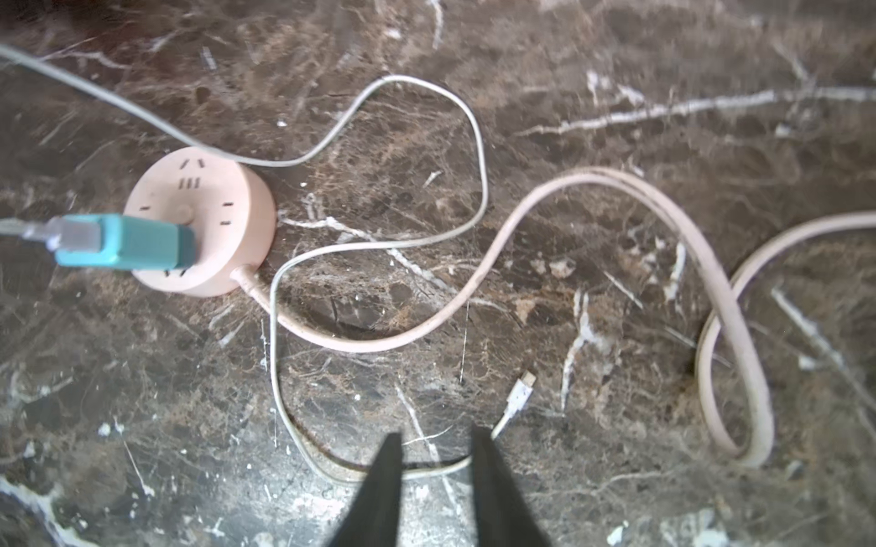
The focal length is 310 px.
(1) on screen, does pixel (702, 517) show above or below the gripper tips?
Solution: below
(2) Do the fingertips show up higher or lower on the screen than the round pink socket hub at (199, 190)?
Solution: lower
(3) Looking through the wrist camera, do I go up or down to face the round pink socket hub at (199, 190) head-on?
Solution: up
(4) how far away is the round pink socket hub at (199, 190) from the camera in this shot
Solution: approx. 217 mm
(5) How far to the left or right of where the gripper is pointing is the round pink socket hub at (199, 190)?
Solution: left 171 mm
